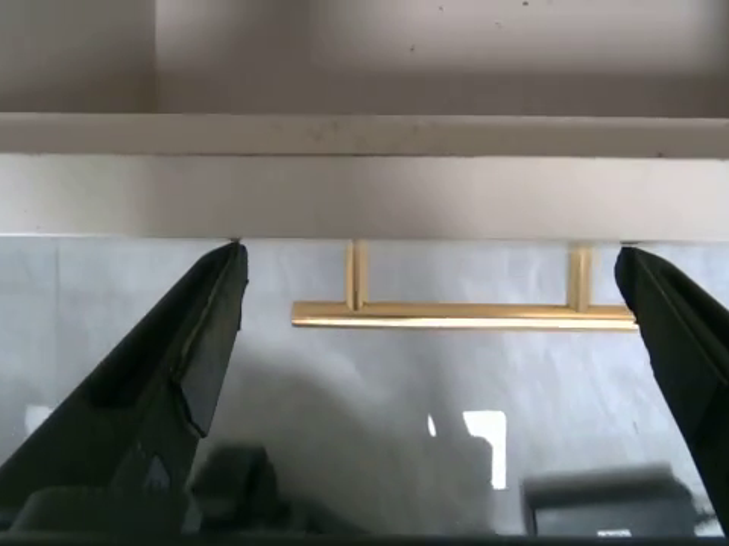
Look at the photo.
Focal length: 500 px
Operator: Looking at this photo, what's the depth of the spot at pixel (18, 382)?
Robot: about 73.0 cm
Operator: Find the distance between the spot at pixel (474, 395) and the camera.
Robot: about 67.4 cm
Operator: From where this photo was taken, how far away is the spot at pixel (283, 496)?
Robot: about 70.5 cm
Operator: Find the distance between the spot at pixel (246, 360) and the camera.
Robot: about 70.3 cm
